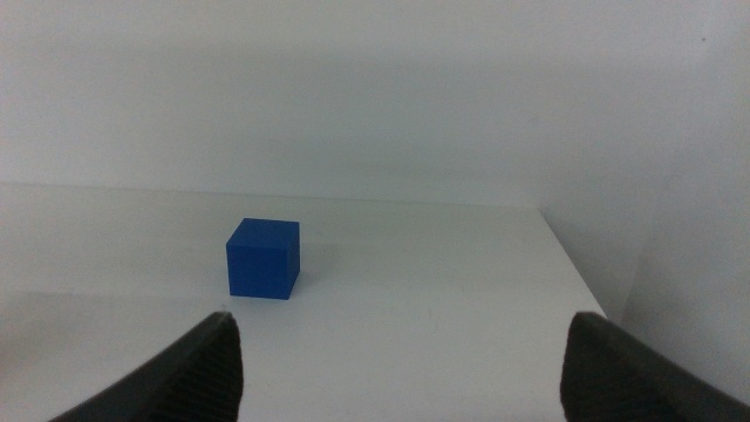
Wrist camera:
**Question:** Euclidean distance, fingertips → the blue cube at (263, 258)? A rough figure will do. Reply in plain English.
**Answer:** Roughly 0.33 m.

